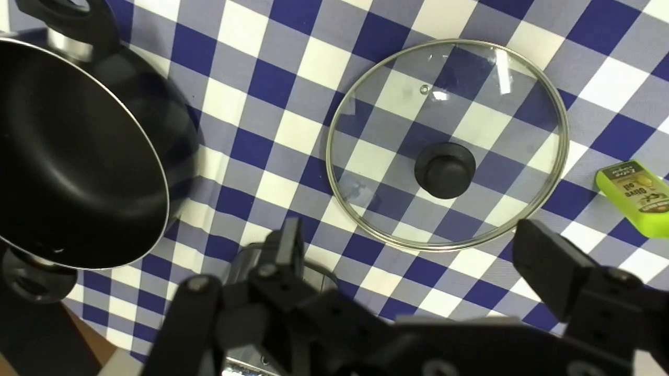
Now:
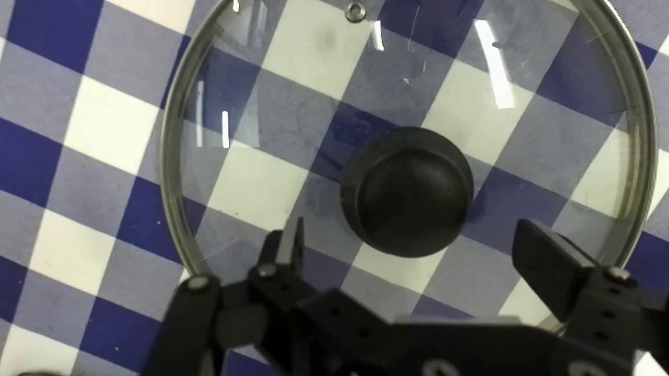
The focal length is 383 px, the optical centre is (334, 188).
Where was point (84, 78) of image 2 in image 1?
[285, 111]
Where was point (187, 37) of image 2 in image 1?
[338, 92]
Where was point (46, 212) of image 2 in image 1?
[264, 171]
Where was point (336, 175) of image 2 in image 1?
[410, 155]
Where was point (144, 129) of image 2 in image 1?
[315, 134]
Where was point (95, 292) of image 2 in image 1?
[287, 207]
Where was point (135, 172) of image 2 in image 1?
[309, 153]
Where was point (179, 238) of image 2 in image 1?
[332, 183]
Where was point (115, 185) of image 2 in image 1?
[300, 159]
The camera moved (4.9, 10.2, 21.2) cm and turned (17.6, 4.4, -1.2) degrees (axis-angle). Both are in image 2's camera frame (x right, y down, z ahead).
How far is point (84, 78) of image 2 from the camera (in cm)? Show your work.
Same point in image 1: (285, 111)
Lens distortion: small
Without the rotation = (285, 111) rotated by (-17.6, -4.4, 1.2) degrees = (256, 228)
Shift in x = 256 - 84 = 172 px
Pixels from centre = 256 - 334 = -78 px
Depth = (focal length × move right - pixels from centre × move ahead) / shift = (383 × 4.9 - (-78) × 21.2) / 172 = (1876.7 - (-1653.6)) / 172 = 3530.3 / 172 = 20.5 cm
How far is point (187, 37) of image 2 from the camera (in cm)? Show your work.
Same point in image 1: (338, 92)
Lens distortion: small
Without the rotation = (338, 92) rotated by (-17.6, -4.4, 1.2) degrees = (309, 211)
Shift in y = 211 - 37 = 174 px
Pixels from centre = 211 - 188 = 23 px
Depth = (focal length × move down - pixels from centre × move ahead) / shift = (383 × 10.2 - 23 × 21.2) / 174 = (3906.6 - 487.6) / 174 = 3419 / 174 = 19.6 cm
